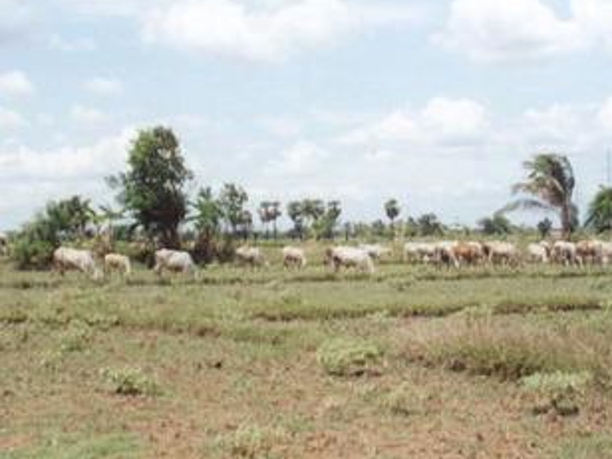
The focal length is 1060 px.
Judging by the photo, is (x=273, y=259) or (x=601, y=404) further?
(x=273, y=259)

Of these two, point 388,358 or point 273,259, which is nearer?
point 388,358

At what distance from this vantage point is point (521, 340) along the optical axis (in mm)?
13564

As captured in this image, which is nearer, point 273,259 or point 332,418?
point 332,418

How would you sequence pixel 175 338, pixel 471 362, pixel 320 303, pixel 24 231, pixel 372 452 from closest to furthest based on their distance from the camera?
pixel 372 452
pixel 471 362
pixel 175 338
pixel 320 303
pixel 24 231

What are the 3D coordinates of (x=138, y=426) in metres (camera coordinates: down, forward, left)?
(1.97, 10.56, 1.68)

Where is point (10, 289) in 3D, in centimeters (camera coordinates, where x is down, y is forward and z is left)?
(156, 2773, 766)

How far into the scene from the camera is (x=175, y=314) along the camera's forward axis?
66.3 ft

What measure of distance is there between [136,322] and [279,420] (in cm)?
980

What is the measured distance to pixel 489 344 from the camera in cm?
1378

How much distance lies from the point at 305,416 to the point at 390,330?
20.6 ft

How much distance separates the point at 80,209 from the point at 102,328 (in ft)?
95.9

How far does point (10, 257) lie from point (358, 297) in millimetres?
22381

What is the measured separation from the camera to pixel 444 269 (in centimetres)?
3689

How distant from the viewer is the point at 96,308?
2164cm

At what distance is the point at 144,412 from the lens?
1136 centimetres

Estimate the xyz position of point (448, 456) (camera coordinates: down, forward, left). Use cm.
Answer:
(195, 903, -122)

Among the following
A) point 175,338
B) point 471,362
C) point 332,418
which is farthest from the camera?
point 175,338

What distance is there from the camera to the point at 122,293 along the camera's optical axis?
87.3 ft

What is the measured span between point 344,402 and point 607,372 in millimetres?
3002

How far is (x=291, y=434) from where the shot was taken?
32.9 ft

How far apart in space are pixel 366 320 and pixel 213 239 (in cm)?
2582

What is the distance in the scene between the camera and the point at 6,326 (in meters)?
19.9
